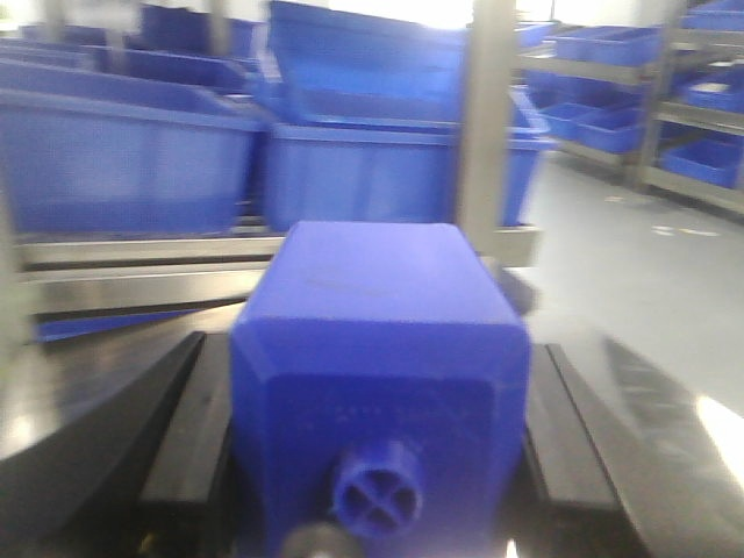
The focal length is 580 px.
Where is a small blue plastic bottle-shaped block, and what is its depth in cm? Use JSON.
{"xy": [380, 348], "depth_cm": 7.8}
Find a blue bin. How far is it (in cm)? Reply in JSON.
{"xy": [109, 154], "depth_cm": 69.0}
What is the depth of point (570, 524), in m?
0.071
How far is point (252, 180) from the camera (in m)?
0.804
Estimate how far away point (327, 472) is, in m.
0.082
